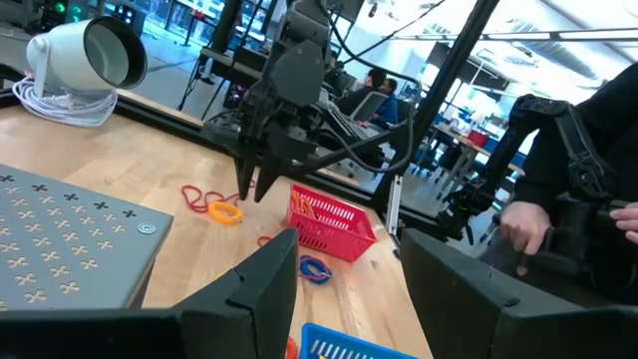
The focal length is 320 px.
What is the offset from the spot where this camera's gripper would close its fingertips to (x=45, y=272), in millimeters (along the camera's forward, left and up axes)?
(31, 131, -20)

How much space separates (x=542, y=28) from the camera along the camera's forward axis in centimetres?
341.9

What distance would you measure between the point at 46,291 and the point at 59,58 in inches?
20.81

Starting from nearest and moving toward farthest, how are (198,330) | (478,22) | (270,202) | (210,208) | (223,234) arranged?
(198,330)
(223,234)
(210,208)
(270,202)
(478,22)

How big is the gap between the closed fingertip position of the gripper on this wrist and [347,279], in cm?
40.2

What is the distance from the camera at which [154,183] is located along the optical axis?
49.4cm

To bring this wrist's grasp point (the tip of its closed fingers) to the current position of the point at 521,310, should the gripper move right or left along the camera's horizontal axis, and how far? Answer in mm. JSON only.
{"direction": "right", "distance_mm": 25}

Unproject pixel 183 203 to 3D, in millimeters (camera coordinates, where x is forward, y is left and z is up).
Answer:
(483, 206, -31)

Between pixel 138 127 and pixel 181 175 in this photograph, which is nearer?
pixel 181 175

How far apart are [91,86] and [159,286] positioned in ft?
1.285

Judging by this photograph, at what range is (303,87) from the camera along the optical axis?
1.294ft

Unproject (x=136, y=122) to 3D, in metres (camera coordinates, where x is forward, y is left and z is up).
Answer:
(0.669, 0.387, 0.128)

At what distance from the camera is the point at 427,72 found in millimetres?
4158

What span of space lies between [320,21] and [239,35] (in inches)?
31.04

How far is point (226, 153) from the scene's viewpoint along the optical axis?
0.721 meters

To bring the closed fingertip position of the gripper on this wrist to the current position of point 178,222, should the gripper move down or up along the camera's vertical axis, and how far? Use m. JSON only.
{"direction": "down", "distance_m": 0.034}

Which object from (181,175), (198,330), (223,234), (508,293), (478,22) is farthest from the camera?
(478,22)

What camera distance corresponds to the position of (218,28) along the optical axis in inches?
43.45

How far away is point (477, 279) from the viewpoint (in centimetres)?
6.9

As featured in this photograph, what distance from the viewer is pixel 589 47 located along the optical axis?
346.8 centimetres

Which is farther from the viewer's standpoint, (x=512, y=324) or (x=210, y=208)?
(x=210, y=208)

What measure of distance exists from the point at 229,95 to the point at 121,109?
0.503m

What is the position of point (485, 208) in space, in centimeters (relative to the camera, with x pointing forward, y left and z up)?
(84.9, -43.5, -6.7)

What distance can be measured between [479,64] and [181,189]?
4.722m

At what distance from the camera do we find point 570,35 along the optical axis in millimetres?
3159

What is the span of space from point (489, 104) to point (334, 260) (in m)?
4.554

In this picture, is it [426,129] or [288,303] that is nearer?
[288,303]
